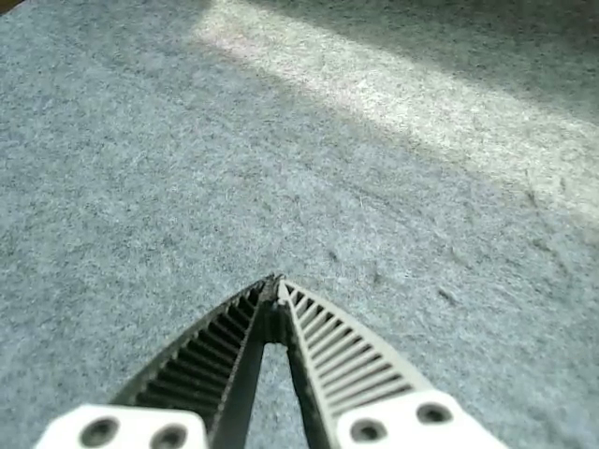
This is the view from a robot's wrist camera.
The z-distance from the camera to pixel <16, 207> is 9.4 inches.
Pixel <16, 207> and pixel <195, 143> are 4.1 inches apart.
Out of pixel <195, 143> and pixel <548, 341>, closest to the camera is pixel <548, 341>.
